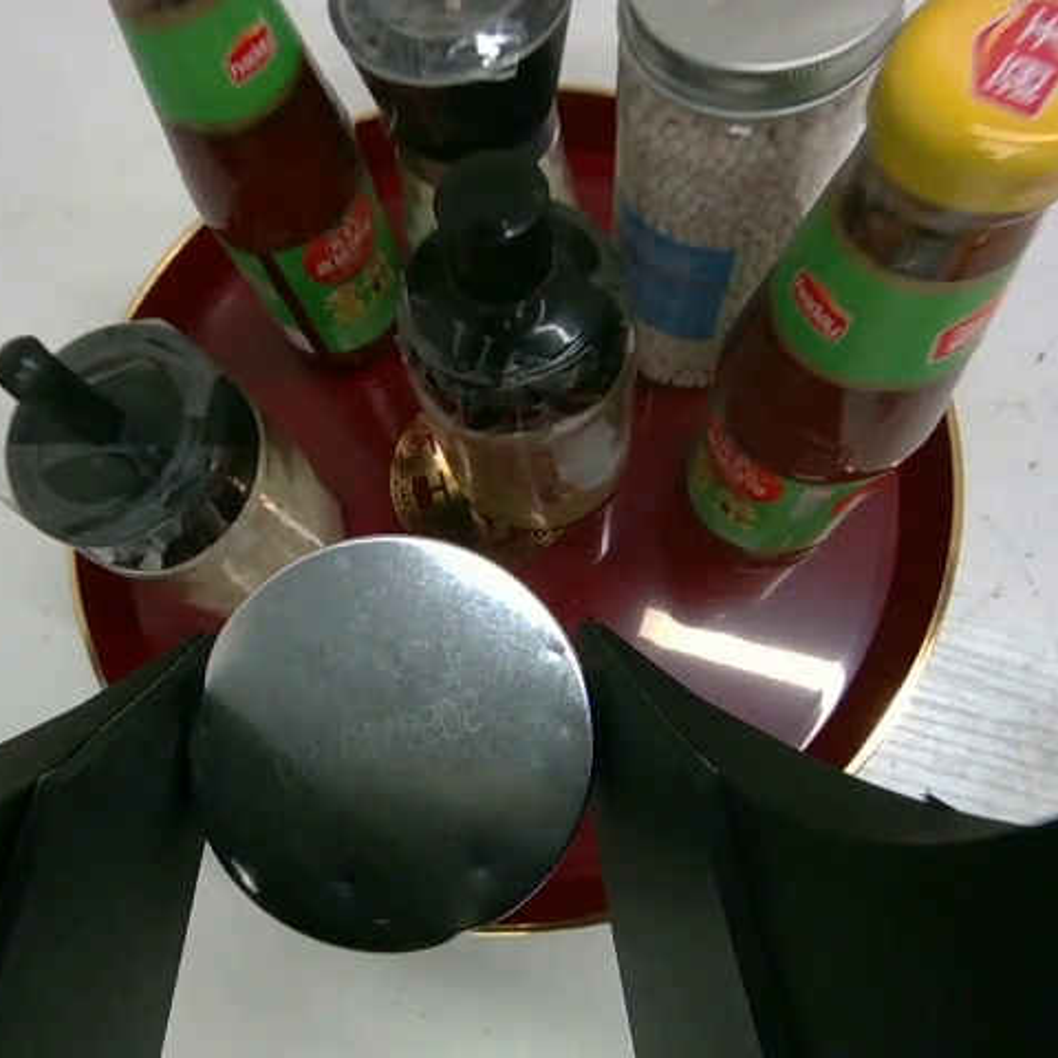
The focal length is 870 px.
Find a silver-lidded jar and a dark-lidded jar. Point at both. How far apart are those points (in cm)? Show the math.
Silver-lidded jar: at (393, 739), depth: about 11.4 cm
Dark-lidded jar: at (514, 389), depth: about 20.7 cm
Gap in the image plane: about 6.7 cm
Depth gap = 20.7 - 11.4 = 9.3 cm
Total distance = sqrt(gap in the image plane^2 + depth gap^2) = sqrt(6.7^2 + 9.3^2) = 11.5 cm
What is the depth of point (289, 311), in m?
0.294
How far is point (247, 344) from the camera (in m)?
0.349
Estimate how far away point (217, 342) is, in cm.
35.2
